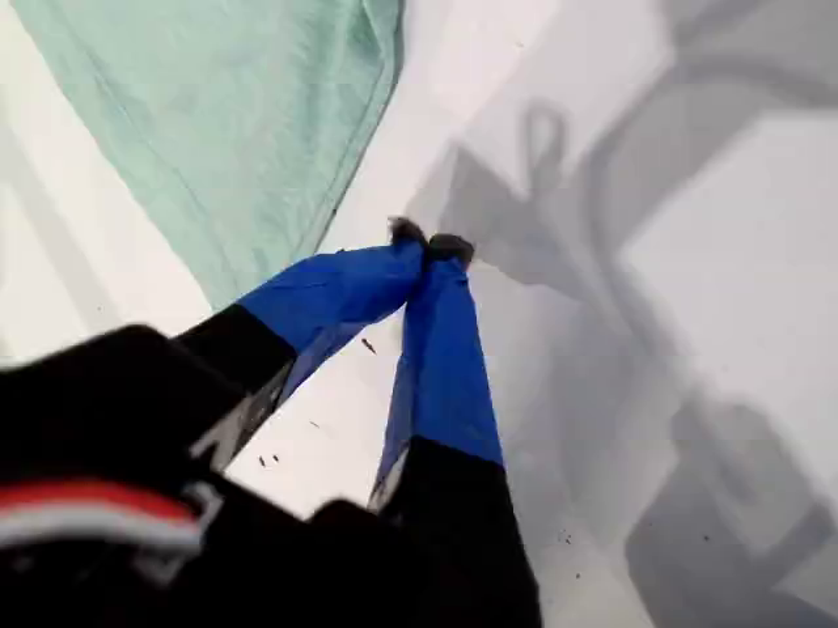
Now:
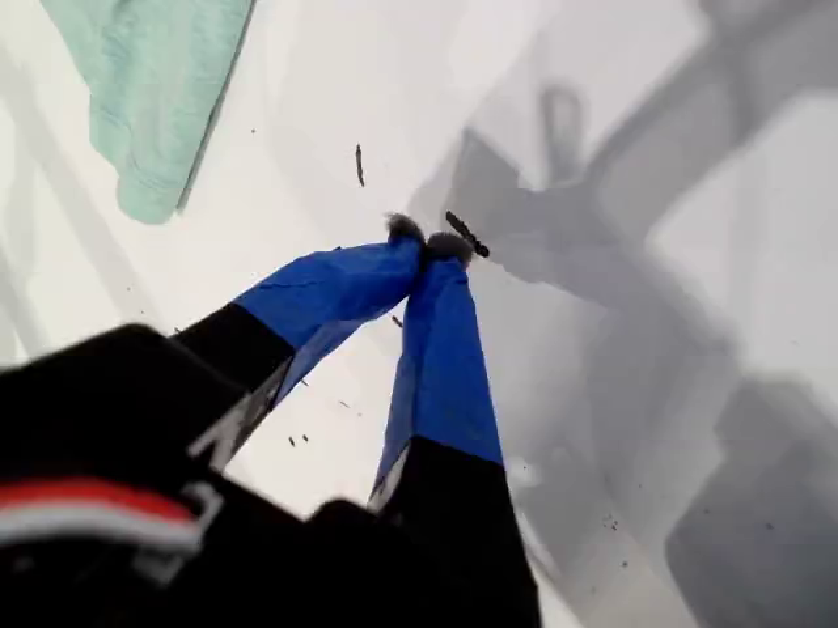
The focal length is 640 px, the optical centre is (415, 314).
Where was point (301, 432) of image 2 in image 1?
[274, 452]
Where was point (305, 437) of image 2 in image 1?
[276, 458]
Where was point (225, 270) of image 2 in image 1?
[200, 291]
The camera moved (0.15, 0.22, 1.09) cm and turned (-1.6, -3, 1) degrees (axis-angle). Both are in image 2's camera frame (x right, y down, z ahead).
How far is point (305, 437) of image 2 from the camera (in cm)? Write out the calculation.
In image 1: (276, 458)
Lens distortion: small
Corrected for the turn = (276, 458) rotated by (1.6, 3, -1) degrees = (314, 440)
Parallax in x = 314 - 305 = 9 px, too small to triangulate
Depth ≈ 24.3 cm
